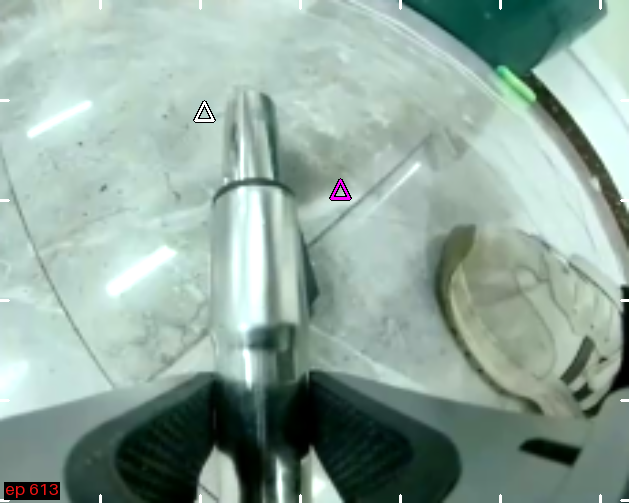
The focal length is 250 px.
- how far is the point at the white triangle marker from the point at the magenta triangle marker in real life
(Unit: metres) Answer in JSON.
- {"value_m": 0.117}
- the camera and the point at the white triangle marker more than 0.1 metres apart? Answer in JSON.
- {"value": true}
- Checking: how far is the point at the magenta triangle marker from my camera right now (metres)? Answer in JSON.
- {"value_m": 0.177}
